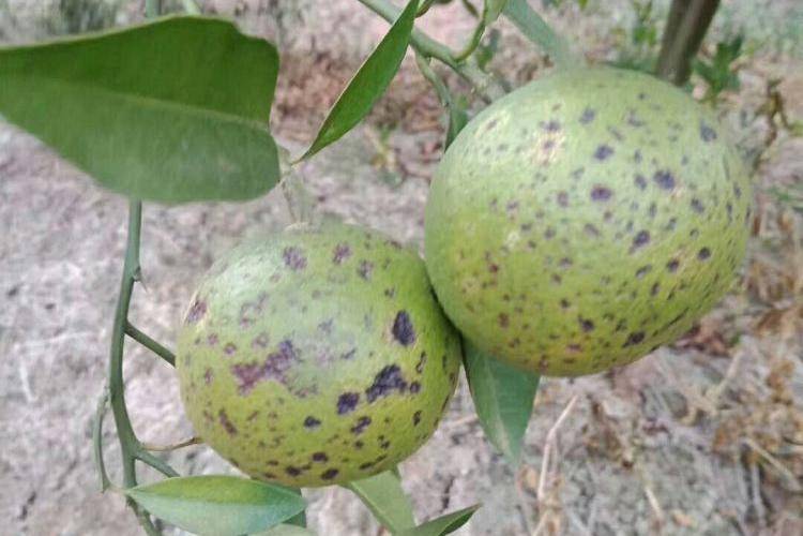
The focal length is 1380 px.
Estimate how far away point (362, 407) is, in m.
0.300
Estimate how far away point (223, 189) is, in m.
0.294
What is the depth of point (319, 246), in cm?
31.1
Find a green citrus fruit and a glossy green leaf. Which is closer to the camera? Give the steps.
Green citrus fruit: at (587, 222), depth: about 27.6 cm
Glossy green leaf: at (500, 400), depth: about 33.8 cm
Depths: 27.6 < 33.8
Closer to the camera: green citrus fruit
